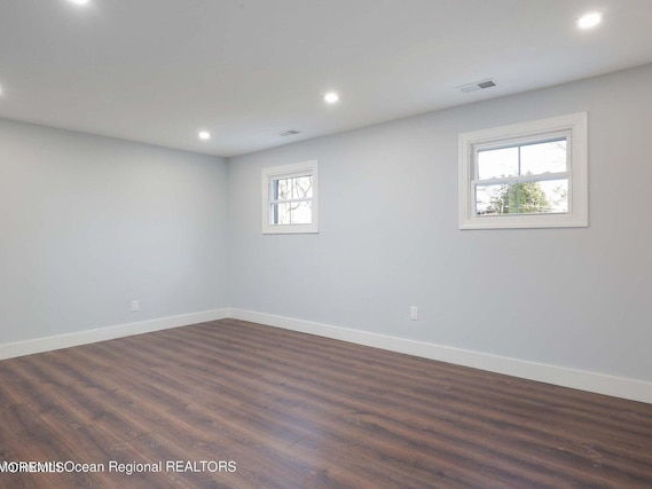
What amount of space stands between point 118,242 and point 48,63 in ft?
8.44

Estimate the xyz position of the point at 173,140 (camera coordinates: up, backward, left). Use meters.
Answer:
(1.35, -5.06, 1.98)

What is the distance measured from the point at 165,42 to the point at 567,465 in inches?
135

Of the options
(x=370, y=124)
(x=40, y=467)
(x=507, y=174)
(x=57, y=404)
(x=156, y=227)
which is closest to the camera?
(x=40, y=467)

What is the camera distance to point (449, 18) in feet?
7.66

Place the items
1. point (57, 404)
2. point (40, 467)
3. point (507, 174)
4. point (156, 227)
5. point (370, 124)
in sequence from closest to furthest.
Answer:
point (40, 467) < point (57, 404) < point (507, 174) < point (370, 124) < point (156, 227)

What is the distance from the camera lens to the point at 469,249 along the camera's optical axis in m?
3.80

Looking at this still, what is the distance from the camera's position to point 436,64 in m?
2.95

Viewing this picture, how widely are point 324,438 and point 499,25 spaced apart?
2.72 meters

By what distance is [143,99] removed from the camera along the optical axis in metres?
3.54

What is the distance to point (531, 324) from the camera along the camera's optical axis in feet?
11.3

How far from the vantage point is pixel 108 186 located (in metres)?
4.84

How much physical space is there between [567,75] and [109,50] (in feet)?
11.1

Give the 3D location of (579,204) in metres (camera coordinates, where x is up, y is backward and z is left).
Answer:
(0.32, -3.23, -2.04)

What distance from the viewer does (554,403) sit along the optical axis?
116 inches

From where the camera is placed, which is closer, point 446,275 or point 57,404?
point 57,404

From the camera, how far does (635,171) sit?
9.91ft

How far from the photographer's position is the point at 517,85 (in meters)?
3.34

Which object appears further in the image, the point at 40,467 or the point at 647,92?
the point at 647,92

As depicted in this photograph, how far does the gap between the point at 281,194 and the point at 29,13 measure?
3707mm

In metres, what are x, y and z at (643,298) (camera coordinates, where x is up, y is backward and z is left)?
(-0.40, -2.99, -2.36)

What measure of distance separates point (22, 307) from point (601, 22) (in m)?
5.57

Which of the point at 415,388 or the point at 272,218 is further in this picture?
the point at 272,218
